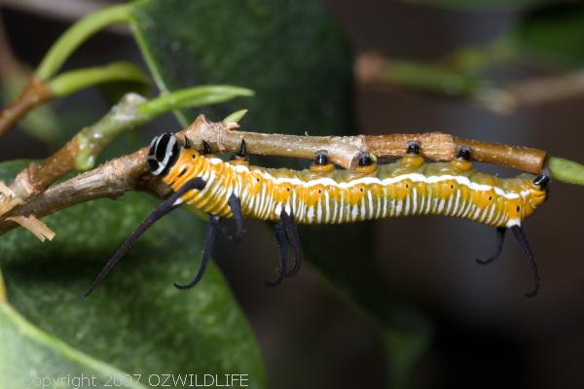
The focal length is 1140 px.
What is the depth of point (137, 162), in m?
0.143
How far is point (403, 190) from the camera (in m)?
0.165
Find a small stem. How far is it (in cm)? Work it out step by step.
Pixel: (363, 143)
Opposite edges: (188, 134), (544, 155)
Span in pixels = √((544 − 188)² + (155 − 134)²) = 357 px
Physical span ≈ 4.6 cm
Depth = focal length × physical span / span in pixels = 1140 × 4.6 / 357 = 14.7 cm
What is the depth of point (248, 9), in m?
0.192
